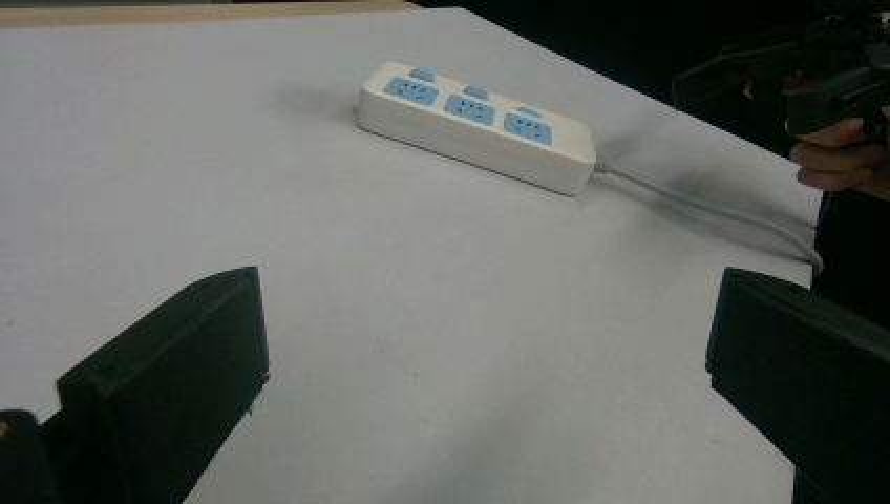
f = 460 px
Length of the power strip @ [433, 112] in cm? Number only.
16.2

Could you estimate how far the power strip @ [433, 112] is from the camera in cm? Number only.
29.7

